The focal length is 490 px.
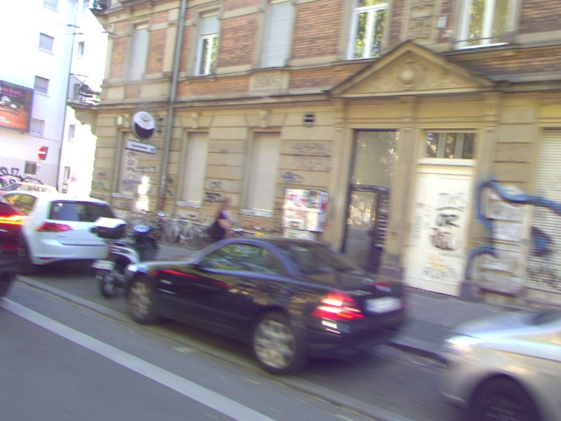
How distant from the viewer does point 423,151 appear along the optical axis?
11.2 metres

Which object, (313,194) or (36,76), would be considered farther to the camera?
(36,76)

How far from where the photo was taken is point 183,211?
16.8 metres

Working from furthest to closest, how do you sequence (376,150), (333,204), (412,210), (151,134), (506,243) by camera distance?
1. (151,134)
2. (376,150)
3. (333,204)
4. (412,210)
5. (506,243)

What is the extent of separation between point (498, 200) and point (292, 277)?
21.3 ft

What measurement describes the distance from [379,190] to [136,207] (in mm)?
9828

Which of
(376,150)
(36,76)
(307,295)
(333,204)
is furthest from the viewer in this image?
(36,76)

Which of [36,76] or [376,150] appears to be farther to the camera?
[36,76]

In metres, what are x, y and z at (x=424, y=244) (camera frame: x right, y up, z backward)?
(3.35, -0.76, -10.97)

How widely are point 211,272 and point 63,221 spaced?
15.1ft

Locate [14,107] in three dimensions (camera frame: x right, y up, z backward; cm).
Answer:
(-1653, 619, -3381)

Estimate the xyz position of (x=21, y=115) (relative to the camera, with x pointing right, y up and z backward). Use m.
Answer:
(-16.25, 5.81, -34.17)

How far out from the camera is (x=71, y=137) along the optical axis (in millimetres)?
35752

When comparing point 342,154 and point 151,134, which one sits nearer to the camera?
point 342,154

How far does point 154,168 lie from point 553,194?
12987 mm

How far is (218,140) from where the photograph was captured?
51.9ft

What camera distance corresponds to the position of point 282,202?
45.1 ft

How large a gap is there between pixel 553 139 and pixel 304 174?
6329 millimetres

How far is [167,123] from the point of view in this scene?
1750 centimetres

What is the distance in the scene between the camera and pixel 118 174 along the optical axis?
771 inches

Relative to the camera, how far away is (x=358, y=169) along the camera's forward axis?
12929 millimetres

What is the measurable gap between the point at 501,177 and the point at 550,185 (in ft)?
3.21

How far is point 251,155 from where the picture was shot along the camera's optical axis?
15.0 m
